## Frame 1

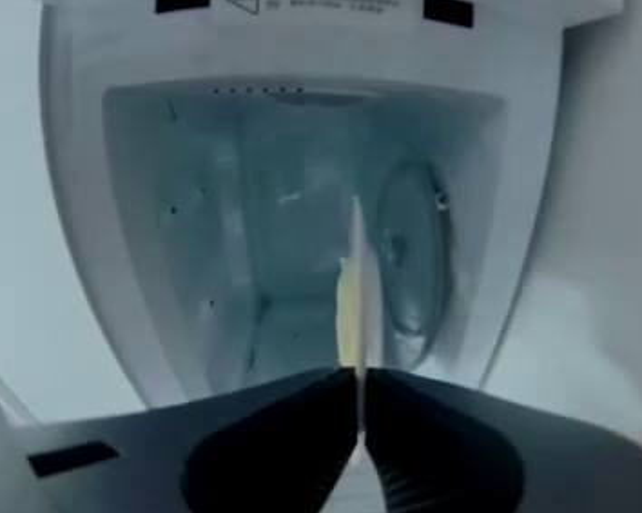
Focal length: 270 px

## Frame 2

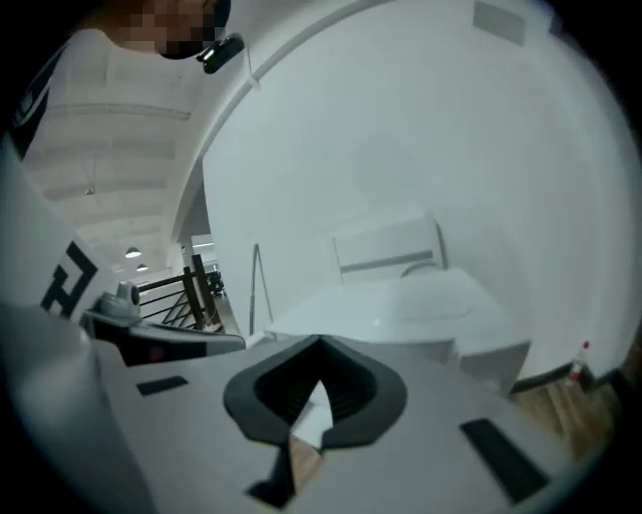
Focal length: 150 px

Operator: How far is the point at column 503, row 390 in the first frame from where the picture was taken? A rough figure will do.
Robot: 177 millimeters
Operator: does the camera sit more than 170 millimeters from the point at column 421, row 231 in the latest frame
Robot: yes
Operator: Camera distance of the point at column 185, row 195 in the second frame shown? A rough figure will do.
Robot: 1687 millimeters
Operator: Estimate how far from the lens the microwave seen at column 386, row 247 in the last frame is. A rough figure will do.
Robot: 446 millimeters
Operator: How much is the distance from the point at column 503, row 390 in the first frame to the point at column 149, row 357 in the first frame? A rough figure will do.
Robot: 241 millimeters
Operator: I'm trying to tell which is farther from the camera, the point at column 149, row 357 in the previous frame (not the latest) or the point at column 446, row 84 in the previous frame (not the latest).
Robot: the point at column 149, row 357 in the previous frame (not the latest)
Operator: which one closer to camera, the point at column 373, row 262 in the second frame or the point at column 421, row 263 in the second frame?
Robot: the point at column 421, row 263 in the second frame
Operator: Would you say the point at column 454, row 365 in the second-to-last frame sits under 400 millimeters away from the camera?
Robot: yes
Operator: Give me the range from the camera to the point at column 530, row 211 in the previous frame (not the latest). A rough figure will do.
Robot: 123 millimeters
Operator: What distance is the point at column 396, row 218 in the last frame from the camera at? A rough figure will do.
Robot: 444 millimeters
